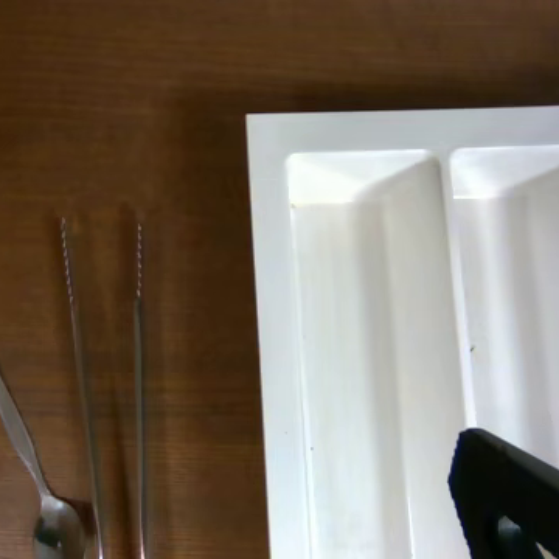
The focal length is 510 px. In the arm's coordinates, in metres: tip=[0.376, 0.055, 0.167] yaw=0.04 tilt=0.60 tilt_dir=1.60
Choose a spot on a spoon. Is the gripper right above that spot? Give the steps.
Spoon: at (58, 533)
Where the gripper would land: (214, 391)
Offset right in the picture ≈ -0.079 m
Offset up in the picture ≈ -0.072 m
Picture right, in the arm's axes = (cos(yaw), sin(yaw)) = (cos(0.04), sin(0.04)) = (0.999, 0.040)
Picture up, in the arm's axes = (-sin(yaw), cos(yaw)) = (-0.040, 0.999)
Move = offset right × picture right + offset up × picture up = -0.079 × (0.999, 0.040) + (-0.072) × (-0.040, 0.999) = (-0.076, -0.075) m
Goal = tip + move = (0.376, 0.055) + (-0.076, -0.075) = (0.300, -0.020) m
Length of the move = √((-0.076)² + (-0.075)²) = 0.107 m
Lined up (within 0.02 m)? 0.107 ≥ 0.02, so no
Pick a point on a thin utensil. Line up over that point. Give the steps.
Thin utensil: at (72, 295)
Where the gripper would land: (214, 391)
Offset right in the picture ≈ -0.077 m
Offset up in the picture ≈ 0.050 m
Picture right, in the arm's axes = (cos(yaw), sin(yaw)) = (cos(0.04), sin(0.04)) = (0.999, 0.040)
Picture up, in the arm's axes = (-sin(yaw), cos(yaw)) = (-0.040, 0.999)
Move = offset right × picture right + offset up × picture up = -0.077 × (0.999, 0.040) + 0.050 × (-0.040, 0.999) = (-0.079, 0.047) m
Goal = tip + move = (0.376, 0.055) + (-0.079, 0.047) = (0.297, 0.102) m
Length of the move = √((-0.079)² + 0.047²) = 0.092 m
Lined up to begin with (within 0.02 m)? 0.092 ≥ 0.02, so no
